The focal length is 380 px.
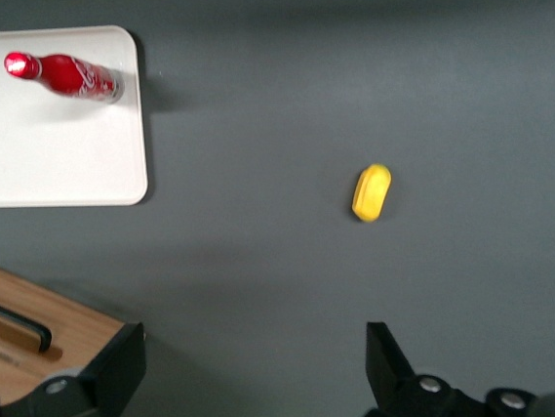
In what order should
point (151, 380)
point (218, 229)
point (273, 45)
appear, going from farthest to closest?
point (151, 380) → point (218, 229) → point (273, 45)

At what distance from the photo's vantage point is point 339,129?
566 millimetres

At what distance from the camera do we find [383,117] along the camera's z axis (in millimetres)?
560

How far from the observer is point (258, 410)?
2.163 ft

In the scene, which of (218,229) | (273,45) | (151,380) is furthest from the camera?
(151,380)

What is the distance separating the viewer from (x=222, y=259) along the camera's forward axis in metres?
0.611

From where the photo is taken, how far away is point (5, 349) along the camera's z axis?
1.659 feet

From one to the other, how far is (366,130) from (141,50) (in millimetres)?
359

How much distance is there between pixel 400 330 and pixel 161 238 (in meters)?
0.419

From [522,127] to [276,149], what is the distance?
1.207 ft

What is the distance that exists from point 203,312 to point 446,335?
0.402 meters

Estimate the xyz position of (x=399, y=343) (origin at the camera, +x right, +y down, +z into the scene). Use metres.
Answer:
(0.202, 0.223, 0.626)

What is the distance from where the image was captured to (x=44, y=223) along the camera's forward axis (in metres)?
0.612

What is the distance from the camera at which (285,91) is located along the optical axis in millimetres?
559

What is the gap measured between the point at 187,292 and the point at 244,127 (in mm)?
285

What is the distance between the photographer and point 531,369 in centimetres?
62.5

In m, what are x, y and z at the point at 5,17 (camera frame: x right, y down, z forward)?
(-0.413, -0.290, 0.556)

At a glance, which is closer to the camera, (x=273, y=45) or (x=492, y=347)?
(x=273, y=45)

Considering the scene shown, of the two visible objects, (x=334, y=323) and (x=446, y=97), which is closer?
(x=446, y=97)

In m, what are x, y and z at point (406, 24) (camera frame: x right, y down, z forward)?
(0.186, -0.265, 0.535)

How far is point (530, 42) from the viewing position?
533 millimetres

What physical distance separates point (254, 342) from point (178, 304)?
0.141m

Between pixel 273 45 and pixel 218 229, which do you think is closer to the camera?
pixel 273 45
